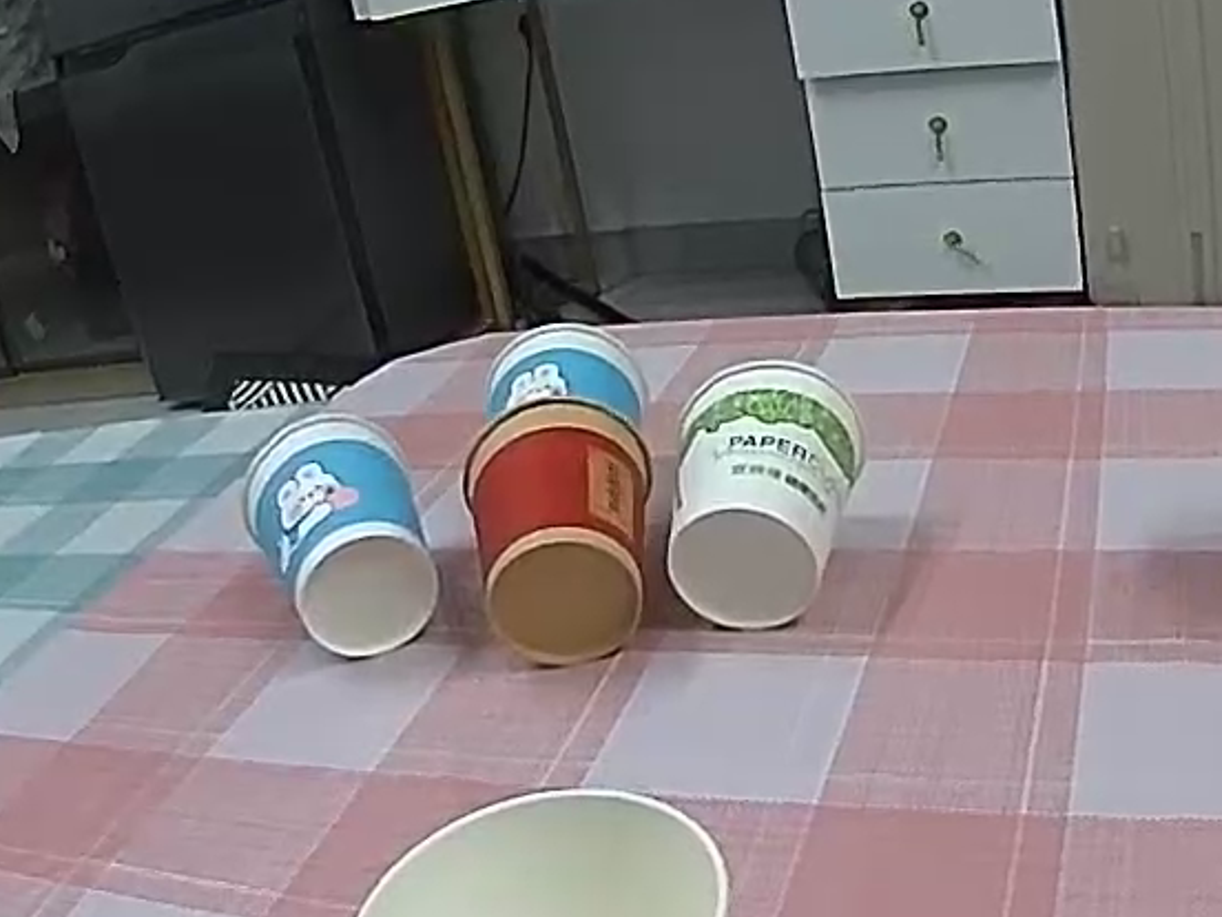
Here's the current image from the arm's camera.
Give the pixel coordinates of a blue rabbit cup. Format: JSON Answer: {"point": [342, 530]}
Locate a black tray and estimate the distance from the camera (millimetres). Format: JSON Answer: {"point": null, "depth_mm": null}
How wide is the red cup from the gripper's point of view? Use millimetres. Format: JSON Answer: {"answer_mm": 60}
